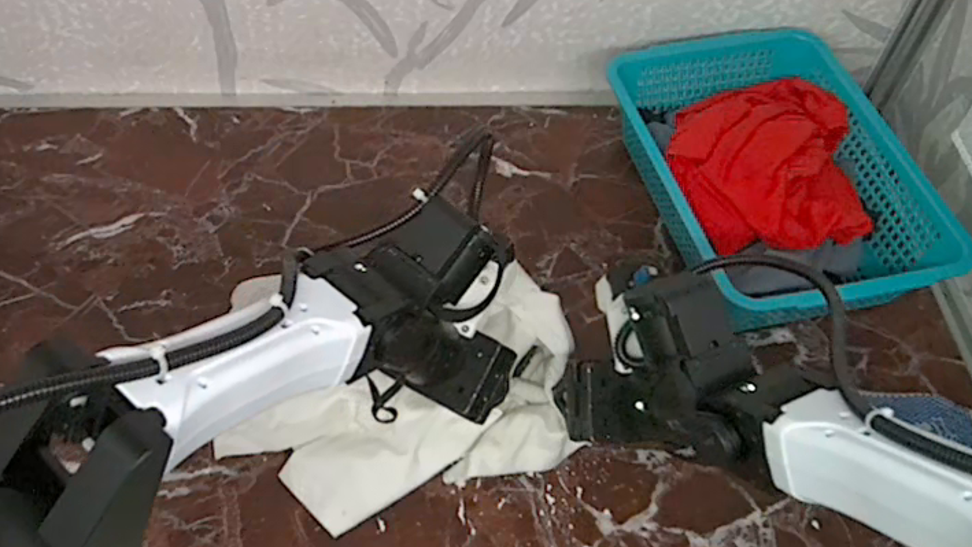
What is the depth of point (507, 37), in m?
1.23
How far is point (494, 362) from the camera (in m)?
0.80
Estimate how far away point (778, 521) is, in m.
0.91
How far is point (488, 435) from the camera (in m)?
0.93
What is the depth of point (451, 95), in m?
1.27
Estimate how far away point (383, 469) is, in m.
0.92
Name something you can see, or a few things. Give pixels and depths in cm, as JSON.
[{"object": "red t-shirt", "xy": [756, 169], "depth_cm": 103.1}]
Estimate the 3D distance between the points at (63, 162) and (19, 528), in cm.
73.4
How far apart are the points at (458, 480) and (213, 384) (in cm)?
44.3
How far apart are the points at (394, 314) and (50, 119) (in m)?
0.72
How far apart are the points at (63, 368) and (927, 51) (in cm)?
109.0
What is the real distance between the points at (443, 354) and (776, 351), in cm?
43.7
